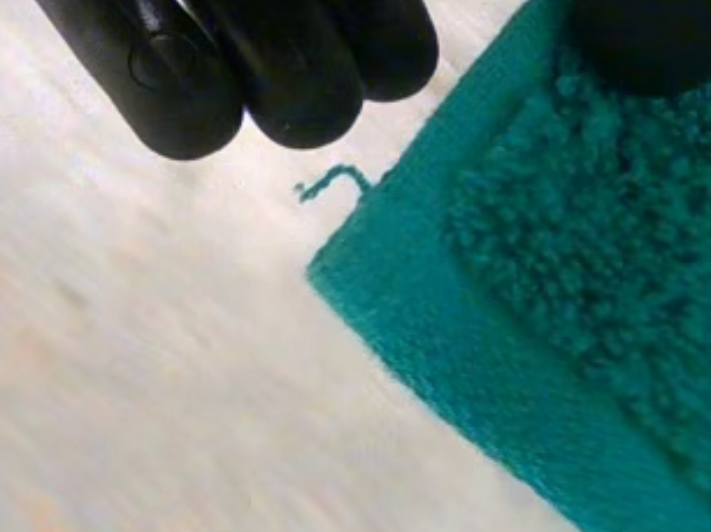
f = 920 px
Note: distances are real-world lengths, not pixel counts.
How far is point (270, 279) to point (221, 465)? 10.4 centimeters.
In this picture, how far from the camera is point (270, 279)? 53.1 centimeters.
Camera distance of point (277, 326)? 52.4 centimeters.
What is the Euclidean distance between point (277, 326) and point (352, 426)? 7.0 centimeters.
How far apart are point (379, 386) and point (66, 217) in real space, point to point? 21.5 centimeters.
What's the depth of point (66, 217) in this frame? 55.5 centimeters.
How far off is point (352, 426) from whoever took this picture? 50.5 centimeters.
